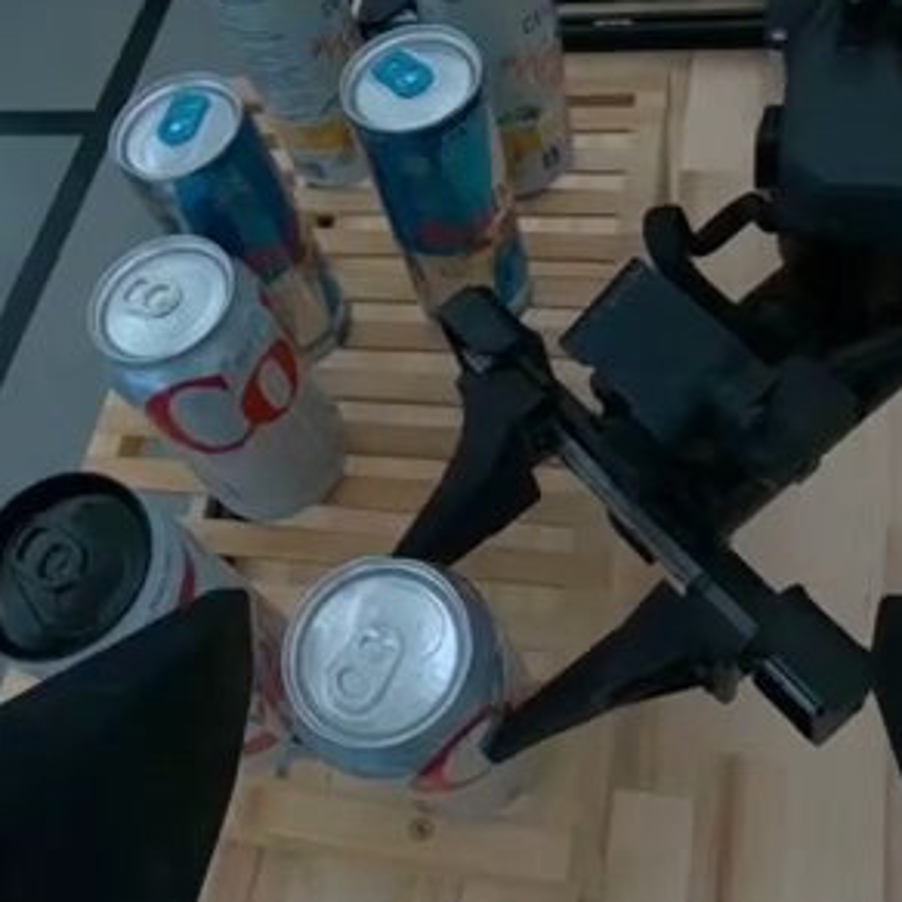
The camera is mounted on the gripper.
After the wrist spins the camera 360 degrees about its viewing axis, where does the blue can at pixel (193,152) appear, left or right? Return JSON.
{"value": "left"}
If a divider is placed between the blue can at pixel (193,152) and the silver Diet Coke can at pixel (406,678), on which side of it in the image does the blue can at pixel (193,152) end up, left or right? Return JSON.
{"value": "left"}
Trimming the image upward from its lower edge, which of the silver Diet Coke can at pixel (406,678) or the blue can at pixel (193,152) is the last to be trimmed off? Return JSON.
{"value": "the blue can"}
